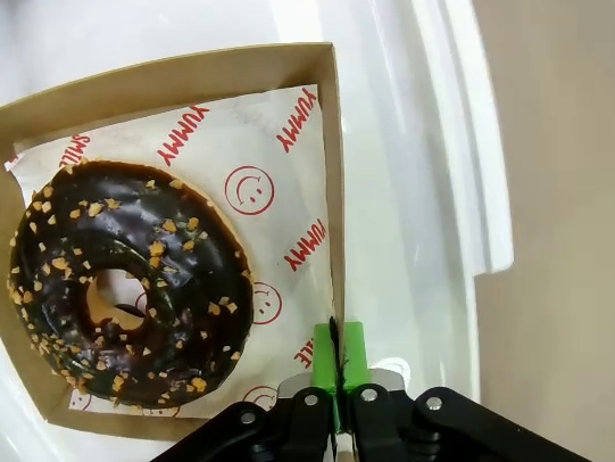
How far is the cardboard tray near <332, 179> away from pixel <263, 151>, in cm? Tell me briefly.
Somewhere around 2.6 cm.
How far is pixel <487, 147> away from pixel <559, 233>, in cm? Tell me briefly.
Somewhere around 7.2 cm.
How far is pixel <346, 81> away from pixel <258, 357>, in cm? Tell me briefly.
Somewhere around 11.1 cm.
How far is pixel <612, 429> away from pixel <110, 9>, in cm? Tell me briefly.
Somewhere around 36.7 cm.
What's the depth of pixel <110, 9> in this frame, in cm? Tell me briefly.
11.7 cm from the camera.
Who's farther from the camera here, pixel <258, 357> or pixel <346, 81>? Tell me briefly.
Pixel <258, 357>, I'd say.
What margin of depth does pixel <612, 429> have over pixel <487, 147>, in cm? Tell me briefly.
About 8.3 cm further away.
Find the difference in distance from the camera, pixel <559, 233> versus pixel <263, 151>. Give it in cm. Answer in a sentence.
My estimate is 2.3 cm.
